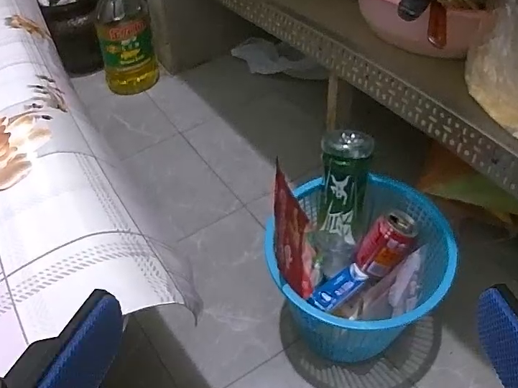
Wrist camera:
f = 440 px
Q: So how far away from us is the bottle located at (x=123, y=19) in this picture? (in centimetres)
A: 104.2 cm
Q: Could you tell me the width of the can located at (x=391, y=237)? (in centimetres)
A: 6.5 cm
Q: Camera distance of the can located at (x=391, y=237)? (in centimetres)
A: 60.6 cm
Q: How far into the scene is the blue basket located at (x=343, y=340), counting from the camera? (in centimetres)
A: 55.5 cm
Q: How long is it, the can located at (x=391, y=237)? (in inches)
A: 4.1 in
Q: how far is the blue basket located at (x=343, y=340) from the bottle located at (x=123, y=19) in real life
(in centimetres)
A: 94.7 cm
